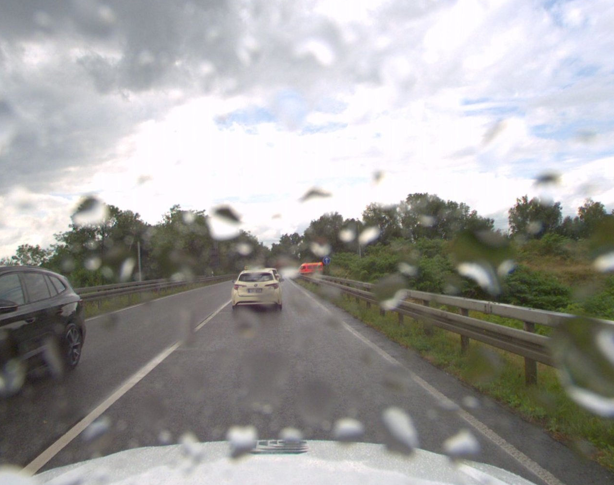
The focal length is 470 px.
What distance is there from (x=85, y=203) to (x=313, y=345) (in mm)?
64598

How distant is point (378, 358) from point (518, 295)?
26485 mm

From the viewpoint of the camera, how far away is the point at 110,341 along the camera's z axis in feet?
31.0

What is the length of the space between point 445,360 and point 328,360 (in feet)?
5.80

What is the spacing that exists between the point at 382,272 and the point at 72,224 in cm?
5413

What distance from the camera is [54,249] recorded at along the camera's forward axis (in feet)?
226

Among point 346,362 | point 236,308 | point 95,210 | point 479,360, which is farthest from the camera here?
point 95,210

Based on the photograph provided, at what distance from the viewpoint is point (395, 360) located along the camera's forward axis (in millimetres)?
7461

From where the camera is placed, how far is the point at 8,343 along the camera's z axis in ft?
17.0

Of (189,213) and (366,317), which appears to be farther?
(189,213)

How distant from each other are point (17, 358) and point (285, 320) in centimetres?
834

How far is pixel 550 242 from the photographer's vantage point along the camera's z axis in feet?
209

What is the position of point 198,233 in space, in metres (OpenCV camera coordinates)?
(-13.86, -1.05, 57.88)

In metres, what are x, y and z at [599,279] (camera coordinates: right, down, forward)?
(30.12, 3.94, 52.18)

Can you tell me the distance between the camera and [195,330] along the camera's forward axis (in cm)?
1112

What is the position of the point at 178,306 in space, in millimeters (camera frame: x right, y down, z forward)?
(-5207, 2517, 18216)

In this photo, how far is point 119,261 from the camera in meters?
69.3

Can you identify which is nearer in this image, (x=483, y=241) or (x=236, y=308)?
(x=236, y=308)

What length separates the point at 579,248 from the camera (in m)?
66.0

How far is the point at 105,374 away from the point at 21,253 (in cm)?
6039

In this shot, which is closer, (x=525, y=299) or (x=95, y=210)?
(x=525, y=299)

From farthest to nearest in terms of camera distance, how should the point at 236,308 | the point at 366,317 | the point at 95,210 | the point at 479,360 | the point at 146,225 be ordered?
the point at 146,225 > the point at 95,210 > the point at 236,308 > the point at 366,317 > the point at 479,360

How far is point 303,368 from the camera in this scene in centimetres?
690
